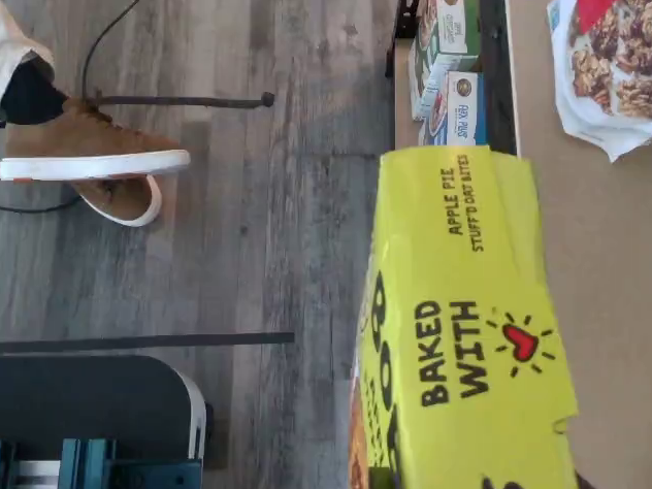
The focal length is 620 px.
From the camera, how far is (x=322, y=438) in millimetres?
1016

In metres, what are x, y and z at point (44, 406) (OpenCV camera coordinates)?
(-0.314, 0.181, 0.702)

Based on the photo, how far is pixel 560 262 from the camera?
1.187ft

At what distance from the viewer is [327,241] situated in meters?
1.131

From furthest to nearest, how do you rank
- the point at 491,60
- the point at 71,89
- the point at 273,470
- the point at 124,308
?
the point at 71,89
the point at 124,308
the point at 273,470
the point at 491,60

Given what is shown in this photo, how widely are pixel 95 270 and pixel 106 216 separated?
0.100 m

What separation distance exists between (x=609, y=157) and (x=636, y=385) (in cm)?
13.8

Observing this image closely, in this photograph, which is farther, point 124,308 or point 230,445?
point 124,308

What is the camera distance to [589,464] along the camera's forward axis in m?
0.326

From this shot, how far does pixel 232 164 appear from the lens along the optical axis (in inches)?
46.50

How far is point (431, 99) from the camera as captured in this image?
3.351ft

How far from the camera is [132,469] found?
26.18 inches

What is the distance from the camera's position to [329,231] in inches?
44.80

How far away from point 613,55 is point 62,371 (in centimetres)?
64.2

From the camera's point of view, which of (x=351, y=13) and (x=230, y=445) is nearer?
(x=230, y=445)

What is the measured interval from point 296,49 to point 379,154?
0.933ft

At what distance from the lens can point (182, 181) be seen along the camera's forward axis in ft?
3.834

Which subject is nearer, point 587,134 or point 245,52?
point 587,134

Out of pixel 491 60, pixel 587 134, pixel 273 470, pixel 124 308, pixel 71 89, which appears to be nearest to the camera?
pixel 587 134

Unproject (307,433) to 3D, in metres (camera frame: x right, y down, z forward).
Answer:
(-0.030, 0.311, 1.019)

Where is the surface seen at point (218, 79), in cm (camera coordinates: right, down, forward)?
(-21.3, -32.5, 124.3)

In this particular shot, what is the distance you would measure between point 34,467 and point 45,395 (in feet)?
0.256

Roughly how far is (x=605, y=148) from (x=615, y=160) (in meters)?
0.011
